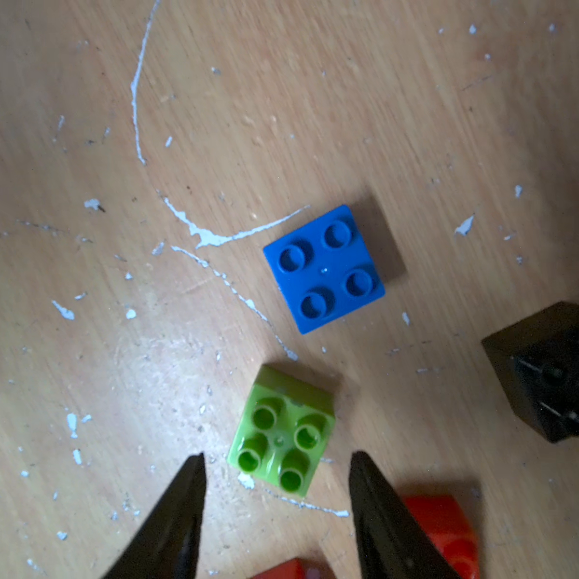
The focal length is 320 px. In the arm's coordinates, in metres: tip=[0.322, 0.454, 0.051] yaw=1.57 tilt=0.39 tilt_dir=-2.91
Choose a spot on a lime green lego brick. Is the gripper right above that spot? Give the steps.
Lime green lego brick: at (286, 420)
Going straight down, the gripper lands at: (276, 432)
Offset right in the picture ≈ 0.003 m
Offset up in the picture ≈ 0.004 m
Picture right, in the arm's axes = (cos(yaw), sin(yaw)) = (cos(1.57), sin(1.57)) = (0.001, 1.000)
Picture up, in the arm's axes = (-sin(yaw), cos(yaw)) = (-1.000, 0.001)
Move = offset right × picture right + offset up × picture up = 0.003 × (0.001, 1.000) + 0.004 × (-1.000, 0.001) = (-0.004, 0.003) m
New position = tip + move = (0.322, 0.454) + (-0.004, 0.003) = (0.318, 0.457) m
Distance to move = √((-0.004)² + 0.003²) = 0.005 m
Lined up (within 0.02 m)? 0.005 < 0.02, so yes
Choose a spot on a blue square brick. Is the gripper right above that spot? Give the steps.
Blue square brick: at (322, 266)
Going straight down, the gripper lands at: (276, 432)
Offset right in the picture ≈ 0.015 m
Offset up in the picture ≈ 0.056 m
Picture right, in the arm's axes = (cos(yaw), sin(yaw)) = (cos(1.57), sin(1.57)) = (0.001, 1.000)
Picture up, in the arm's axes = (-sin(yaw), cos(yaw)) = (-1.000, 0.001)
Move = offset right × picture right + offset up × picture up = 0.015 × (0.001, 1.000) + 0.056 × (-1.000, 0.001) = (-0.056, 0.015) m
New position = tip + move = (0.322, 0.454) + (-0.056, 0.015) = (0.266, 0.469) m
Distance to move = √((-0.056)² + 0.015²) = 0.058 m
Lined up (within 0.02 m)? 0.058 ≥ 0.02, so no
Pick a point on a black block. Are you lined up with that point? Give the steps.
Black block: at (560, 360)
Going straight down, the gripper lands at: (276, 432)
Offset right in the picture ≈ 0.090 m
Offset up in the picture ≈ 0.029 m
Picture right, in the arm's axes = (cos(yaw), sin(yaw)) = (cos(1.57), sin(1.57)) = (0.001, 1.000)
Picture up, in the arm's axes = (-sin(yaw), cos(yaw)) = (-1.000, 0.001)
Move = offset right × picture right + offset up × picture up = 0.090 × (0.001, 1.000) + 0.029 × (-1.000, 0.001) = (-0.029, 0.090) m
New position = tip + move = (0.322, 0.454) + (-0.029, 0.090) = (0.293, 0.544) m
Distance to move = √((-0.029)² + 0.090²) = 0.095 m
Lined up (within 0.02 m)? 0.095 ≥ 0.02, so no
